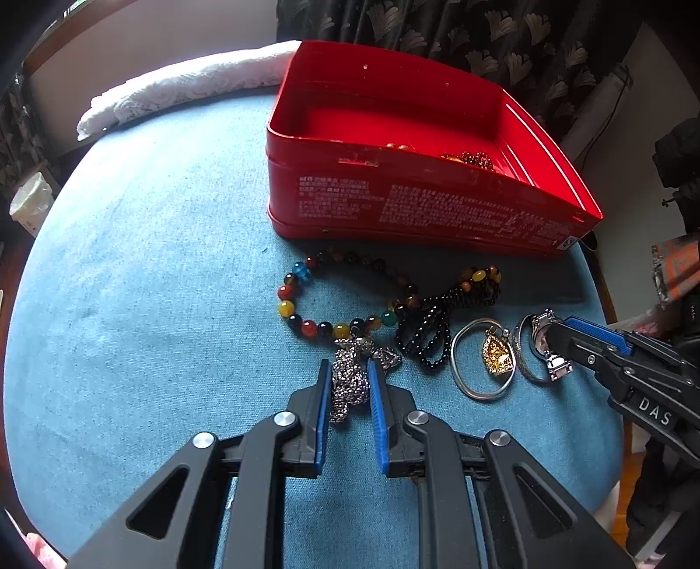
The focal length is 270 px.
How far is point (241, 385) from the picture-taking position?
0.376 feet

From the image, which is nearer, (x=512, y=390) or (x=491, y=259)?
(x=512, y=390)

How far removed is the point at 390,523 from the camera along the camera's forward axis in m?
0.095

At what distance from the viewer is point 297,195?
121 millimetres

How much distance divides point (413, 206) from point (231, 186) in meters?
0.122

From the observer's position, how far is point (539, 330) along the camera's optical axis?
0.477ft

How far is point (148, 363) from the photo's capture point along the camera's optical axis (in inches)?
4.25

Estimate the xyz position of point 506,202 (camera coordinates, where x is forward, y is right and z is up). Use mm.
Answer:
(127, 89, 54)

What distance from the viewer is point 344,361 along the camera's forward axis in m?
0.123

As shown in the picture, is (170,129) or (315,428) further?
(170,129)

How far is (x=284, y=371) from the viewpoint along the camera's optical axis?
0.398 feet

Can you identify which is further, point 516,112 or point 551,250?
point 516,112

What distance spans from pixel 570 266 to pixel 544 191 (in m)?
0.131

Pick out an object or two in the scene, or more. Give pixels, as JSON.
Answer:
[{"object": "multicoloured bead bracelet", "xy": [302, 302]}]

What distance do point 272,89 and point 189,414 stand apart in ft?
1.061

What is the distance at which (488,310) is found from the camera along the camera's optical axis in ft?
0.509

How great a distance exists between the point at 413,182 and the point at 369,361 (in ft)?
0.282

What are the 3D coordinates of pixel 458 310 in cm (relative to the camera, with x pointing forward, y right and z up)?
(15.1, 6.4, -0.8)
